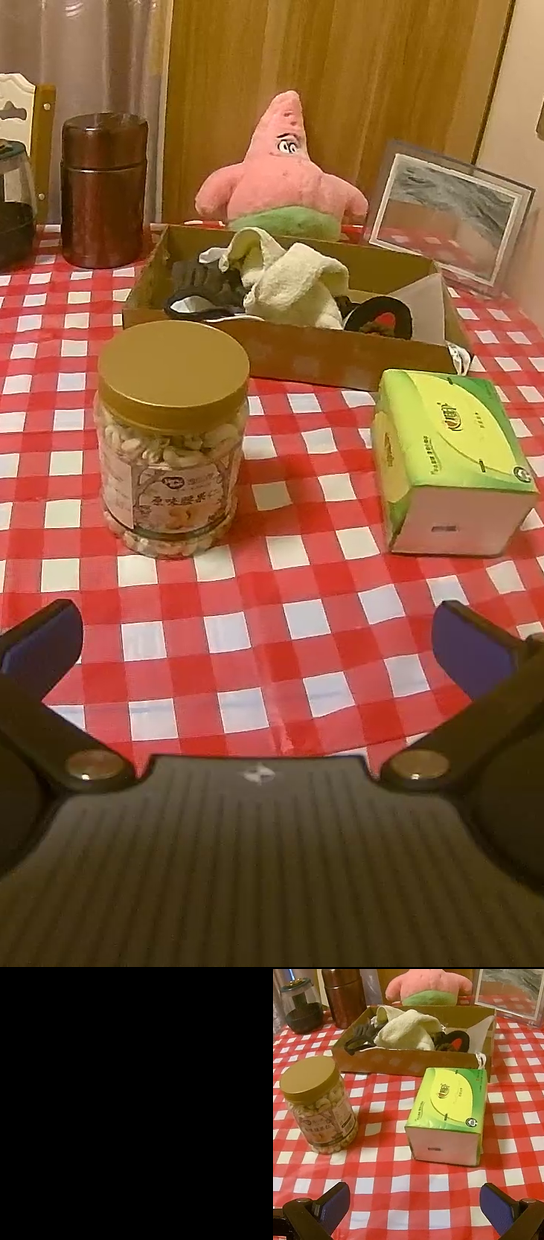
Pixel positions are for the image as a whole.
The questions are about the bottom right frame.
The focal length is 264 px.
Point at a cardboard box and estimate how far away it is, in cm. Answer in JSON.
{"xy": [402, 1063], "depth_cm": 51.5}
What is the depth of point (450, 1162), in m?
0.377
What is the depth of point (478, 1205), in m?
0.332
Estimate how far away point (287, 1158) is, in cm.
43.1
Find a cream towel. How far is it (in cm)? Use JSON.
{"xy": [405, 1028], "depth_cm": 49.5}
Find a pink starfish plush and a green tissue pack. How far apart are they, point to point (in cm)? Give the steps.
Pink starfish plush: at (428, 979), depth ~ 62.0 cm
Green tissue pack: at (448, 1113), depth ~ 33.6 cm
Gap in the image plane ~ 36.8 cm
Depth gap = 62.0 - 33.6 = 28.4 cm
Total distance = sqrt(gap in the image plane**2 + depth gap**2) = sqrt(36.8**2 + 28.4**2) = 46.5 cm
